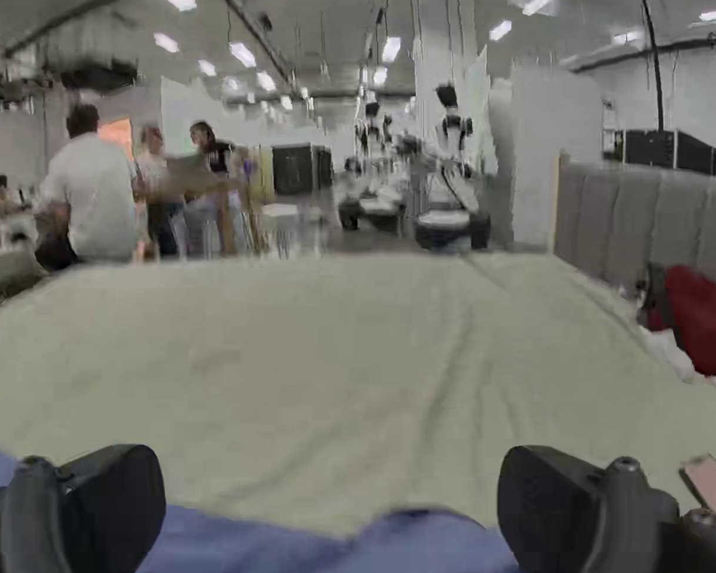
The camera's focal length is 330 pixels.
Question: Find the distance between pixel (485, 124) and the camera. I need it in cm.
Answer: Looks like 324 centimetres.

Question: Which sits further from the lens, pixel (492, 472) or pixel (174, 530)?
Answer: Pixel (492, 472) is more distant.

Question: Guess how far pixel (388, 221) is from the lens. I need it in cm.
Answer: I'd say 375 centimetres.

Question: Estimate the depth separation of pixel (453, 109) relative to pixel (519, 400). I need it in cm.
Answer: Around 225 centimetres, I think.

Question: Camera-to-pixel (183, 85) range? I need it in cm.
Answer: The camera is 602 centimetres from pixel (183, 85).

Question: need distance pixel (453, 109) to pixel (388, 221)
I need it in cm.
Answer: roughly 147 centimetres

